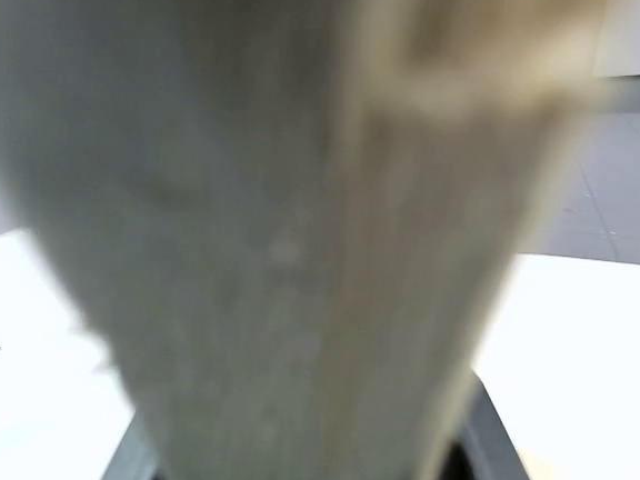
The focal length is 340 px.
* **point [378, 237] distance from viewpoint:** 4.5 cm
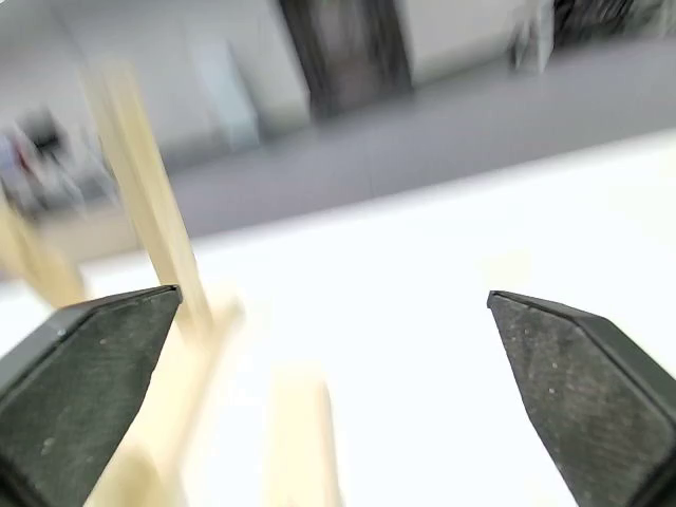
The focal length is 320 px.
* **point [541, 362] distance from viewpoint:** 7.4 cm
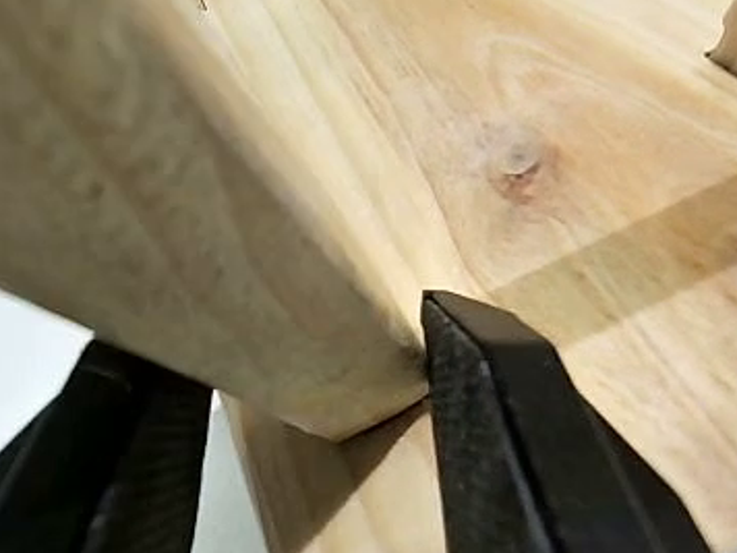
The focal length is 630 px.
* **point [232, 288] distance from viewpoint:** 6.3 cm
